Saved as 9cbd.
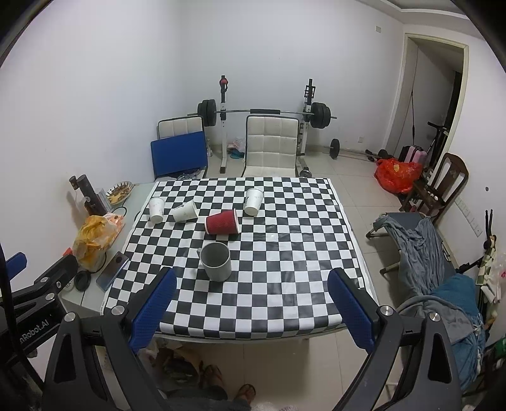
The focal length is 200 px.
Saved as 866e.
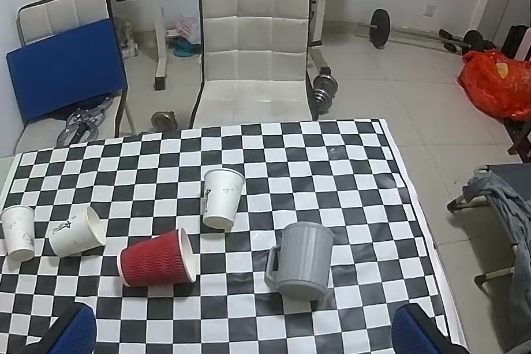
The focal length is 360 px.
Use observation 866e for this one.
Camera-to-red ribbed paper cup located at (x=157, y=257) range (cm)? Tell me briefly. Somewhere near 51.5 centimeters.
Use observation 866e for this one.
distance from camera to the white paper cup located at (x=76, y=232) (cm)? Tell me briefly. 55.3 centimeters from the camera.
